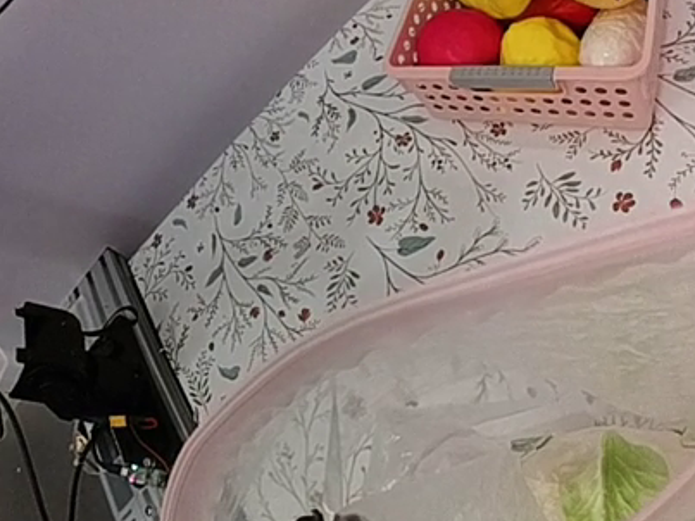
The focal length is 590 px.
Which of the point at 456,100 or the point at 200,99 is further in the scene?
the point at 200,99

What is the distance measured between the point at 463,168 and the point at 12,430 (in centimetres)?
65.2

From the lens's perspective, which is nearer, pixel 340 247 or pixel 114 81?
pixel 340 247

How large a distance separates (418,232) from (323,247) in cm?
9.2

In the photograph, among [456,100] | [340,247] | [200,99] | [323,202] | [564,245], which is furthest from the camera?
[200,99]

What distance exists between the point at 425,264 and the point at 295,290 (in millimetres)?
124

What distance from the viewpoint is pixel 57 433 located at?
62.0 centimetres

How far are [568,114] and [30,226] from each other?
592 mm

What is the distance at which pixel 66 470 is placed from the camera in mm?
585

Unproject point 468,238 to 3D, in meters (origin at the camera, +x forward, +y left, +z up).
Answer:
(0.446, -0.093, 0.016)

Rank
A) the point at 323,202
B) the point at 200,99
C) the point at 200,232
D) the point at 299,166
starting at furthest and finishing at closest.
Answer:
the point at 200,99, the point at 200,232, the point at 299,166, the point at 323,202

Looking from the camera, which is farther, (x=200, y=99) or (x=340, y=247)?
(x=200, y=99)

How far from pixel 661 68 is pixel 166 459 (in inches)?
21.36

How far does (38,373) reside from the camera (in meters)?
0.45

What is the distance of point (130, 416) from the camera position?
0.53m

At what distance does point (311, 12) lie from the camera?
670 mm

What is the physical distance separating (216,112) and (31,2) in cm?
26.1

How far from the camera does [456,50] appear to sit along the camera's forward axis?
430 millimetres

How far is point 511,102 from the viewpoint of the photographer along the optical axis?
16.82 inches

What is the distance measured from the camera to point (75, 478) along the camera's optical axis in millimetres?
565

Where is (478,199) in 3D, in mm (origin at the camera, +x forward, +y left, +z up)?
(455, -103, 48)

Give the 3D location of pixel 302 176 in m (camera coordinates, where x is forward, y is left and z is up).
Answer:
(0.570, 0.044, 0.082)

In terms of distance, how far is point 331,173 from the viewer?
1.809 ft
